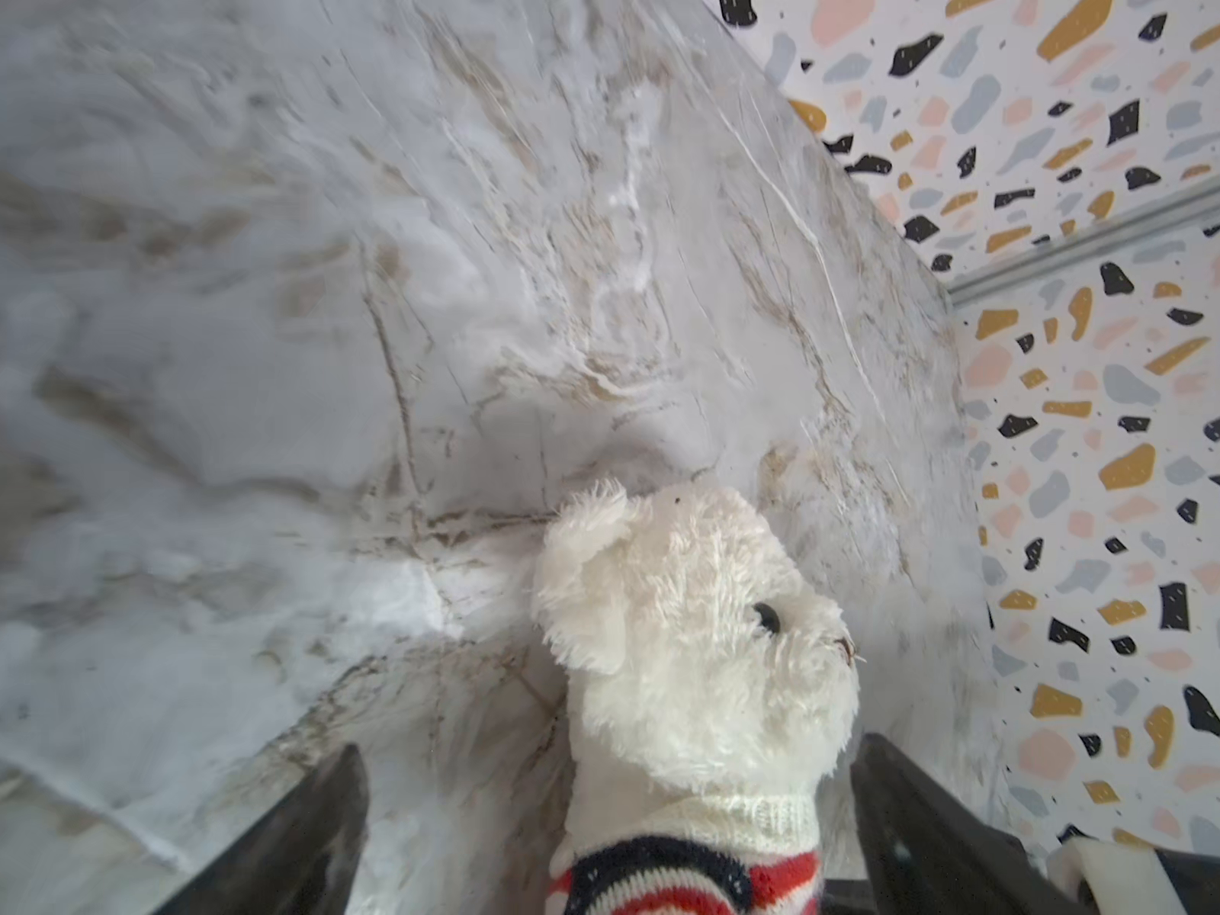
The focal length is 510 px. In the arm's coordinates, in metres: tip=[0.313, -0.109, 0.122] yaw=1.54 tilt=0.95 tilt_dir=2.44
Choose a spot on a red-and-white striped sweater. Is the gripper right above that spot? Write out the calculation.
Red-and-white striped sweater: at (654, 874)
Going straight down, the gripper lands at: (386, 703)
Gap right in the picture ~ 0.055 m
Gap up in the picture ~ -0.042 m
Picture right, in the arm's axes = (cos(yaw), sin(yaw)) = (cos(1.54), sin(1.54)) = (0.031, 1.000)
Picture up, in the arm's axes = (-sin(yaw), cos(yaw)) = (-1.000, 0.031)
Move = gap right * picture right + gap up * picture up = 0.055 * (0.031, 1.000) + (-0.042) * (-1.000, 0.031) = (0.044, 0.054) m
New position = tip + move = (0.313, -0.109) + (0.044, 0.054) = (0.357, -0.055) m
Distance to move = sqrt(0.044**2 + 0.054**2) = 0.070 m
Lined up (within 0.02 m)? 0.070 >= 0.02, so no
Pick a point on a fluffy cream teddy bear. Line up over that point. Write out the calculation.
Fluffy cream teddy bear: at (705, 653)
Going straight down, the gripper lands at: (386, 703)
Gap right in the picture ~ 0.070 m
Gap up in the picture ~ 0.015 m
Picture right, in the arm's axes = (cos(yaw), sin(yaw)) = (cos(1.54), sin(1.54)) = (0.031, 1.000)
Picture up, in the arm's axes = (-sin(yaw), cos(yaw)) = (-1.000, 0.031)
Move = gap right * picture right + gap up * picture up = 0.070 * (0.031, 1.000) + 0.015 * (-1.000, 0.031) = (-0.013, 0.070) m
New position = tip + move = (0.313, -0.109) + (-0.013, 0.070) = (0.300, -0.039) m
Distance to move = sqrt((-0.013)**2 + 0.070**2) = 0.071 m
Already lined up (within 0.02 m)? 0.071 >= 0.02, so no
